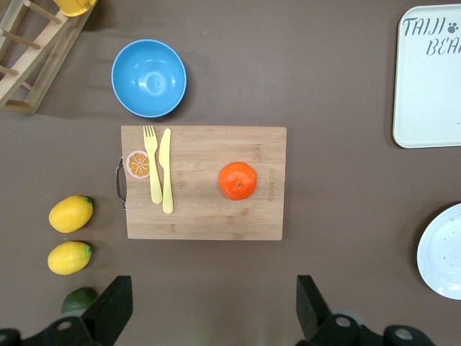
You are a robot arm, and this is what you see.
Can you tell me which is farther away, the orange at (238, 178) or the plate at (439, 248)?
the plate
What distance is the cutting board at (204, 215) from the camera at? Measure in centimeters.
about 58.4 centimeters
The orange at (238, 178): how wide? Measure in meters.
about 0.071 meters
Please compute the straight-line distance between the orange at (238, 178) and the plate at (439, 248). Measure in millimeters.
about 474 millimeters
